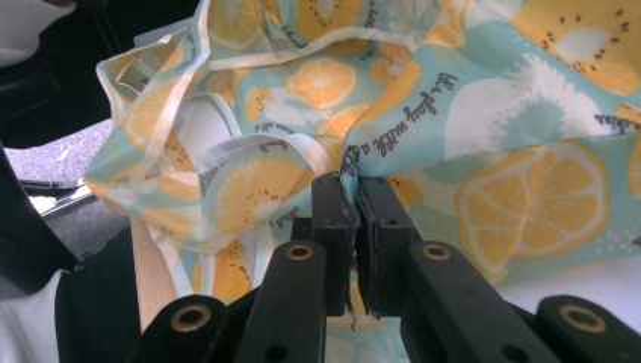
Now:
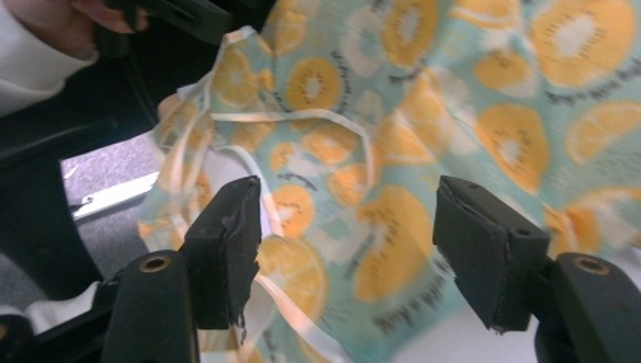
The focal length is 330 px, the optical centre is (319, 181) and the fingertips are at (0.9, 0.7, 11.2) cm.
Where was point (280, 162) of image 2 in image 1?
[257, 110]
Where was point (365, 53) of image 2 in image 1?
out of view
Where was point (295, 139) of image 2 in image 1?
[276, 84]
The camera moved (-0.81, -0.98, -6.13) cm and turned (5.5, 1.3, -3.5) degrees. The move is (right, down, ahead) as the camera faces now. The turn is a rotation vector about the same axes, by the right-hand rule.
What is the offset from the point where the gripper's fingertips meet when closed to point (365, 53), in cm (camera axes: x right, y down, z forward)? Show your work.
Same point in image 1: out of view, so can't triangulate
Depth by eye ~ 26.3 cm
Right of the camera = (x - centre x) * depth / focal length = (365 - 319) * 26.3 / 330 = 3.7 cm
Down from the camera = (y - centre y) * depth / focal length = (53 - 181) * 26.3 / 330 = -10.2 cm
Offset = (right, down, depth) - fingertips = (3.7, -10.2, 26.3) - (0.9, 0.7, 11.2) = (2.8, -10.9, 15.1) cm
Between the fingers? no
